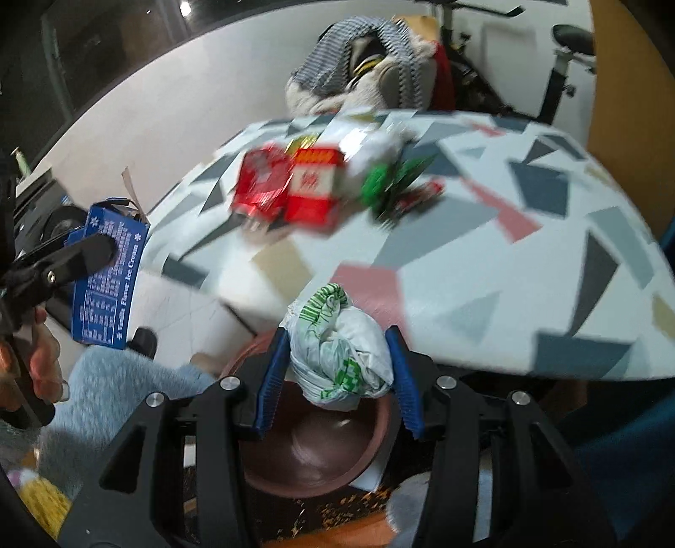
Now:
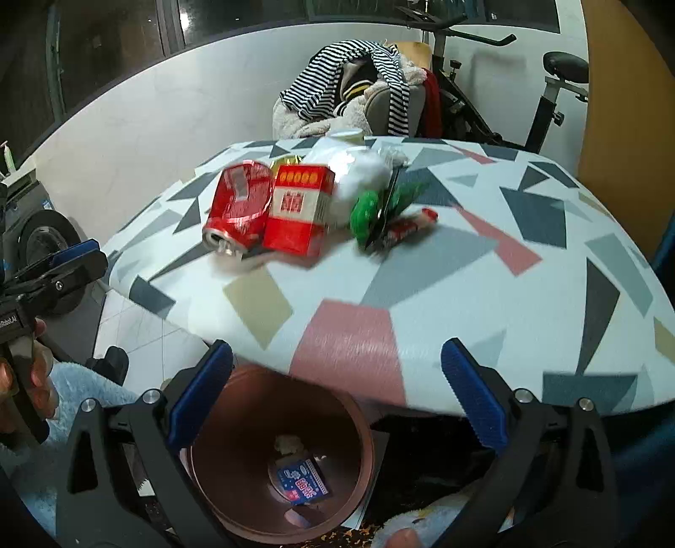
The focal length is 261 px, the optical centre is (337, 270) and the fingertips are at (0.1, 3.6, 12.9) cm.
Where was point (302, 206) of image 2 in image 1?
[319, 183]
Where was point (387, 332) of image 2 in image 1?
[395, 290]
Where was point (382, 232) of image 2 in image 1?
[391, 203]
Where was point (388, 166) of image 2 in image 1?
[396, 142]
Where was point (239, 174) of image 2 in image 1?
[259, 157]
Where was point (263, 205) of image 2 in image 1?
[283, 184]
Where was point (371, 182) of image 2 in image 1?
[380, 159]
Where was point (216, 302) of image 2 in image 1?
[245, 271]
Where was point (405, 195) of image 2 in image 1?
[411, 170]
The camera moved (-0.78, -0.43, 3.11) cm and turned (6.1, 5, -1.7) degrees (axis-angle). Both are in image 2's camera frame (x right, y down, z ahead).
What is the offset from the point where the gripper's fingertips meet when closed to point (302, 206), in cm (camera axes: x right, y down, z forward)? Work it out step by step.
Same point in image 1: (319, 183)
Lens distortion: small
Without the rotation = (319, 183) rotated by (-6.1, -5, 1.7) degrees = (299, 211)
Disparity in y = 211 − 206 = 5 px, too small to triangulate
Estimated depth ≈ 23.8 cm
Right of the camera ≈ -3.3 cm
Down from the camera ≈ -6.1 cm
From the fingertips = (right, down, depth) − fingertips = (-3.3, -6.1, 23.8) − (0.1, 3.6, 12.9) = (-3.4, -9.7, 10.9) cm
If I closed now, would that point be between the fingertips? no
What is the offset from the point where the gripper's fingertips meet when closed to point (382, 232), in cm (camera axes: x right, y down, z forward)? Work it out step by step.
Same point in image 1: (391, 203)
Lens distortion: too large to triangulate
Estimated depth ≈ 24.7 cm
Right of the camera ≈ 4.4 cm
Down from the camera ≈ -3.7 cm
From the fingertips = (right, down, depth) − fingertips = (4.4, -3.7, 24.7) − (0.1, 3.6, 12.9) = (4.3, -7.3, 11.8) cm
If I closed now, would that point be between the fingertips? no
